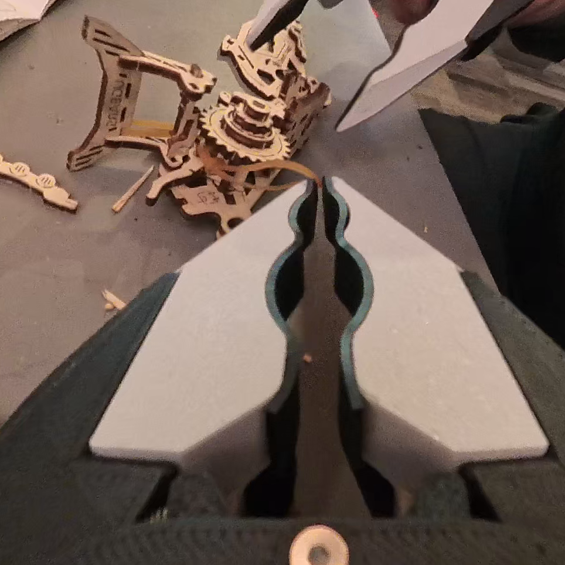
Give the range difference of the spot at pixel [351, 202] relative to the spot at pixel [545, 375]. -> 4.3 centimeters
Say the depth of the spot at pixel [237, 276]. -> 9.6 centimeters
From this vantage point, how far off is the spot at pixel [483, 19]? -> 17.7 centimeters
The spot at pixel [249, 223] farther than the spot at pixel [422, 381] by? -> 3.7 centimeters
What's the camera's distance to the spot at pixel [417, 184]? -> 26.0 centimeters
